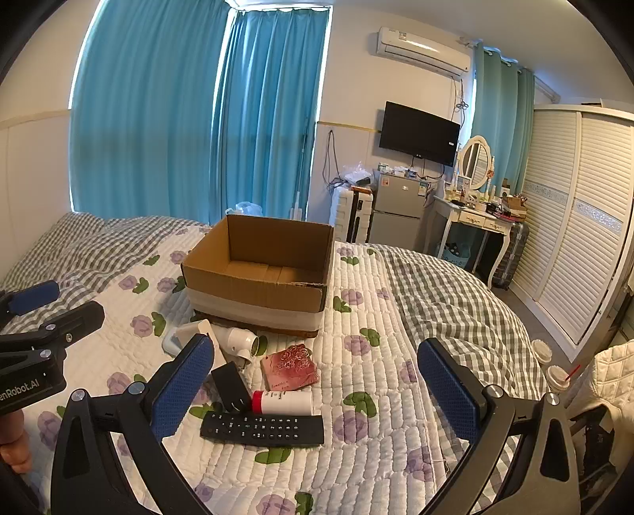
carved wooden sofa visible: no
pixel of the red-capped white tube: (x=283, y=402)
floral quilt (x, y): (x=369, y=436)
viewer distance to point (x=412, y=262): 56.8 cm
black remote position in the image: (x=264, y=428)
